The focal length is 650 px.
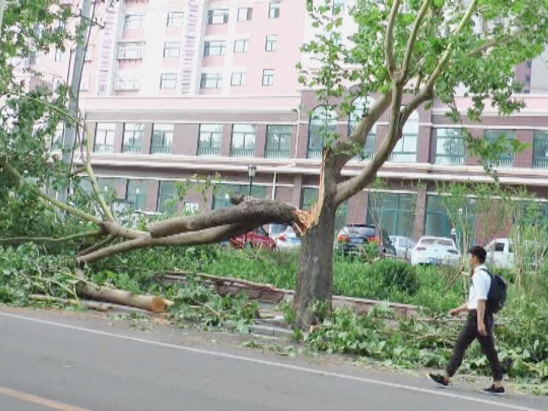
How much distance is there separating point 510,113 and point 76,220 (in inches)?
426

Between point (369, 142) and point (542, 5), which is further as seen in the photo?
point (369, 142)

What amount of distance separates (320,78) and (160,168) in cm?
3459

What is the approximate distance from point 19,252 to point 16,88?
15.1ft

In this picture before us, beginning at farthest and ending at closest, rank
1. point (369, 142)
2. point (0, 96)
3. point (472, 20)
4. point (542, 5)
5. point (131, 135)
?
point (131, 135) > point (369, 142) > point (0, 96) > point (472, 20) > point (542, 5)

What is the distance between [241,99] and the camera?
4377cm

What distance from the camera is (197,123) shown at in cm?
4486

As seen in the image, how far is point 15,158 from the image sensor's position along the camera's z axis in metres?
15.5

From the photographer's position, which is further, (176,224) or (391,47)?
(176,224)

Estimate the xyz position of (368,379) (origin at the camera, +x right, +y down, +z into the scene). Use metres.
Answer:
(1.15, 2.12, 7.83)

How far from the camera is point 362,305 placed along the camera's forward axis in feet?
44.0

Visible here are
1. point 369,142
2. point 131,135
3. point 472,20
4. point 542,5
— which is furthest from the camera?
point 131,135

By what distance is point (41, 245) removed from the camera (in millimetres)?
15445

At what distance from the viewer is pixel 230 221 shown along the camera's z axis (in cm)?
1209

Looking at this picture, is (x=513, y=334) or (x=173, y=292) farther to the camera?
(x=173, y=292)

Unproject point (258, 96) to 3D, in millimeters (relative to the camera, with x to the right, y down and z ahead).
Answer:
(-1029, -7306, 43166)

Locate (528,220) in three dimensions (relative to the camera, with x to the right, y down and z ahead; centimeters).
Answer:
(721, 44, 1825)

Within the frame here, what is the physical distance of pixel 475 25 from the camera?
1251cm

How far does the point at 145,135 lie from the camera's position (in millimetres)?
46453

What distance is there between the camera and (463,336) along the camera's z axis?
24.9 ft

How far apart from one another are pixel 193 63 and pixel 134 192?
12155mm

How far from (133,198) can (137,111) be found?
637 cm

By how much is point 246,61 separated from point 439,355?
142 feet
